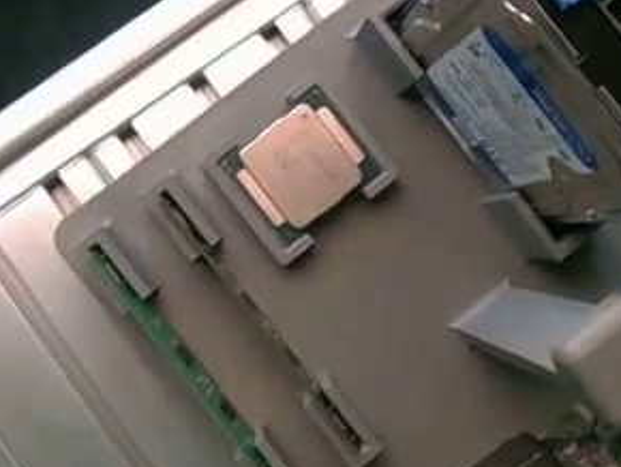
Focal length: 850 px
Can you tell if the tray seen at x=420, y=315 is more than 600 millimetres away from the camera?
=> no
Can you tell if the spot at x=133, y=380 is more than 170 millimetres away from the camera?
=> yes
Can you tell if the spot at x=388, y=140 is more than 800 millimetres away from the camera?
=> no
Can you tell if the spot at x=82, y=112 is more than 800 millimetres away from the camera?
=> no
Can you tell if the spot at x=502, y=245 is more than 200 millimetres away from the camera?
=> yes
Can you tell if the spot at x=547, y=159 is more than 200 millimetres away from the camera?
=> yes
